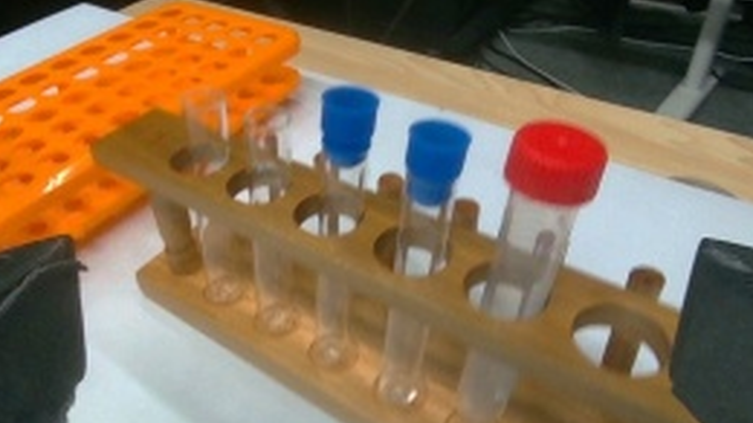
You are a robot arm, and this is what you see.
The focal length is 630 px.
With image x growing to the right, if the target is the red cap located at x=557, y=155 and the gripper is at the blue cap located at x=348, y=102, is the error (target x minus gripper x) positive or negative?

positive

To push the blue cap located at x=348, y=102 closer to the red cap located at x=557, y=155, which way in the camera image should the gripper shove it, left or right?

right

